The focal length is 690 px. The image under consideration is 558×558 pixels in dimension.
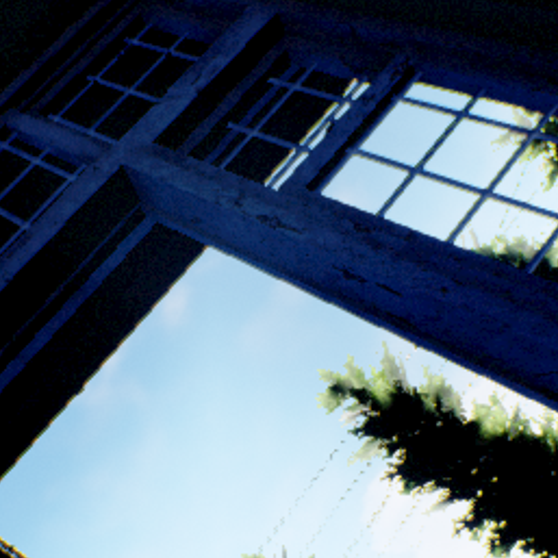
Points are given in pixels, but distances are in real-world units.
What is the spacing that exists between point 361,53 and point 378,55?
0.05 m

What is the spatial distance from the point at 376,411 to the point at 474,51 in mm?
17683

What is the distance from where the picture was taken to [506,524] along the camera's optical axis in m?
16.5

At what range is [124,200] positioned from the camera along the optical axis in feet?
6.06

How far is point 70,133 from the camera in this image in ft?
6.73

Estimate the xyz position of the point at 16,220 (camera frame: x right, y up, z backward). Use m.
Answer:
(-1.16, 0.24, -3.11)

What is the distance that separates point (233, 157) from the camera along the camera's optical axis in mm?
3666

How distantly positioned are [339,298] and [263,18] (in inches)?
37.7

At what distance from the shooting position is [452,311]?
50.9 inches

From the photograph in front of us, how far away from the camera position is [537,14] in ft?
5.29

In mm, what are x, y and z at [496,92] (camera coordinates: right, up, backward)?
(493, 408, -1698)

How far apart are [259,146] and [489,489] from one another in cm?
1566

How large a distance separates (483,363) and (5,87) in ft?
5.65

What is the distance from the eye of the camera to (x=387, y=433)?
18.9 meters

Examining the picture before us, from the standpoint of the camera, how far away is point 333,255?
1441mm

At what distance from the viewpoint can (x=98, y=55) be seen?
7.75 ft

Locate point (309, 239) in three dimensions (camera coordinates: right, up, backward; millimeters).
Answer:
(61, 70, -1481)

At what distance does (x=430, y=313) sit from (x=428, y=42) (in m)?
0.77
